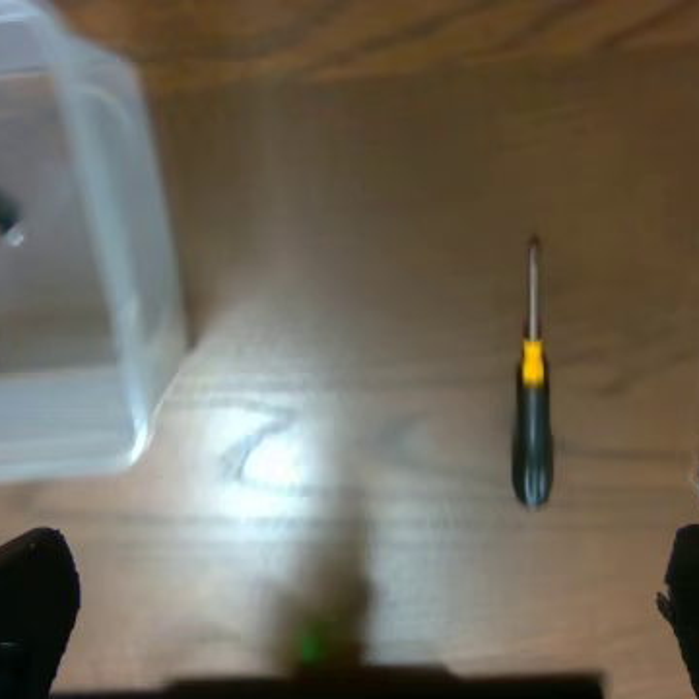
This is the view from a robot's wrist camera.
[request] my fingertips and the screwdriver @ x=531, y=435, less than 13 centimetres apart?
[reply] no
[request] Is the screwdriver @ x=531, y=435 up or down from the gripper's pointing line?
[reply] down
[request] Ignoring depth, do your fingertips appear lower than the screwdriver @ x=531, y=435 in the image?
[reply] yes
